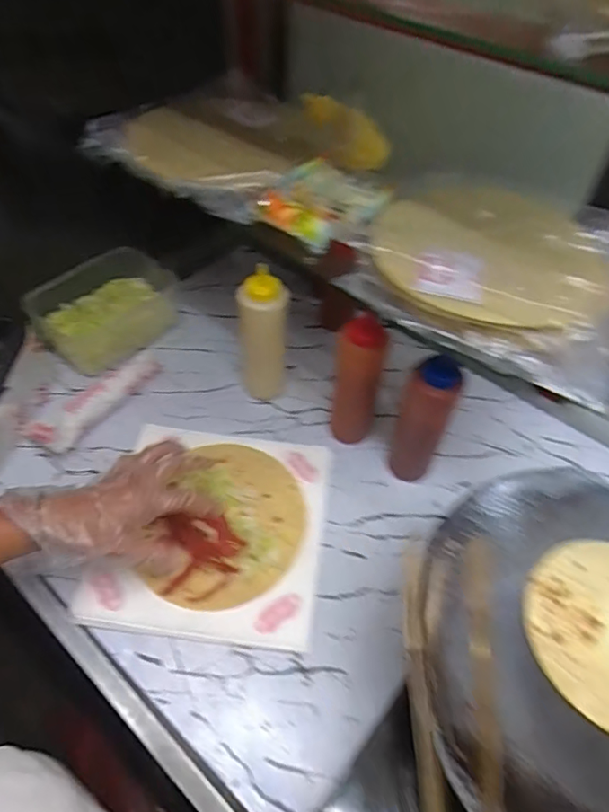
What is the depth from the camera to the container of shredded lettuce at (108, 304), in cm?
78.8
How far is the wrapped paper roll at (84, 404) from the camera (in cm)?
69.6
